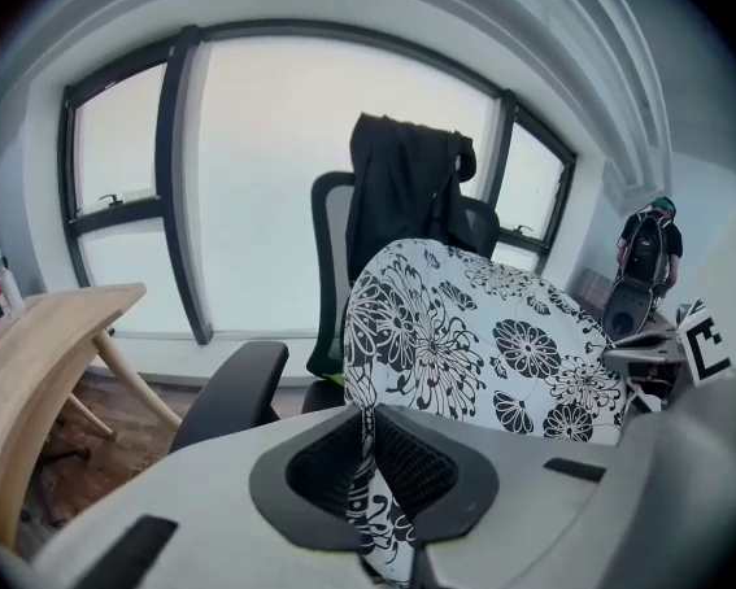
How much distance separates the camera from the surface at <220, 321>?
Answer: 100.1 centimeters.
How much distance separates the camera from the surface at <243, 253>?
Answer: 87.1 centimeters.
How much distance separates the camera from the surface at <238, 162>?
Answer: 68.2 centimeters.
How much distance separates the camera from the surface at <349, 251>?
Answer: 43.3 centimeters.
How much distance separates the camera from the surface at <221, 273>?
Answer: 88.1 centimeters.
How much distance separates the camera from the surface at <291, 142>?
Answer: 70.4 centimeters.
how far the surface at <238, 162> from the surface at <194, 422>
Answer: 98.7 centimeters.
camera to the surface at <194, 422> distance pls
Answer: 13.2 centimeters.
